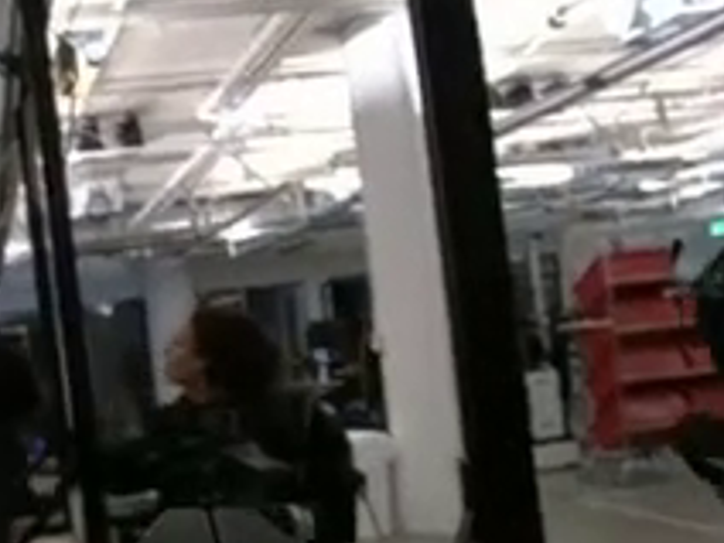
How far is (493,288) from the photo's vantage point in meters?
0.744

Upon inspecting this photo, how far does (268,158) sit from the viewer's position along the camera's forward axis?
18.544 ft

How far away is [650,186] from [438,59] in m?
5.456

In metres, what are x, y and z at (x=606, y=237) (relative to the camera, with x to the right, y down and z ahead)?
(1.171, -0.153, 5.983)

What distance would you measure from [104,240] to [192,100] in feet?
2.700

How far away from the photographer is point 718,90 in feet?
20.092

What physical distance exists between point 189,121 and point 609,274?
2220 mm

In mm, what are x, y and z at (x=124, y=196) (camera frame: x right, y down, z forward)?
(-1188, -376, 5456)

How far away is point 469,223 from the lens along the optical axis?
0.743 m

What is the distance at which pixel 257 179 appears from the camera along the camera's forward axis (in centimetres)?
563.8

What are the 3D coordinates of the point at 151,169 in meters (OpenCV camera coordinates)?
(-1.052, -0.509, 5.478)

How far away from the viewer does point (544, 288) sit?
590.9cm

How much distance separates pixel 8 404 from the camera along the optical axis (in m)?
0.740

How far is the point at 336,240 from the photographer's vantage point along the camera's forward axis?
5734 mm

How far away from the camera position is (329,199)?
5.758 meters

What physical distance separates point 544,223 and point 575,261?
0.250 metres
